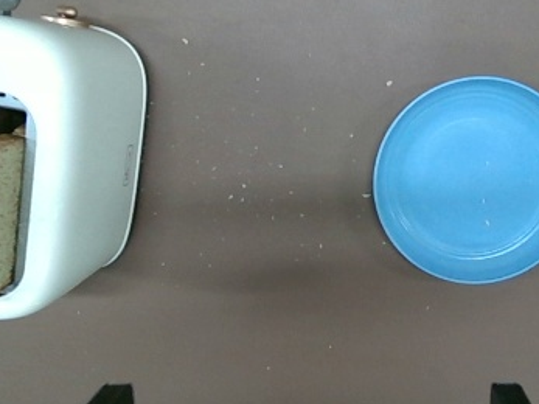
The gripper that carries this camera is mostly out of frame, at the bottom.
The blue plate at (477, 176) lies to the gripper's right.
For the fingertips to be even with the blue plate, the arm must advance 17 inches.
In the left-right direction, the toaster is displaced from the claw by 8 inches to the left.
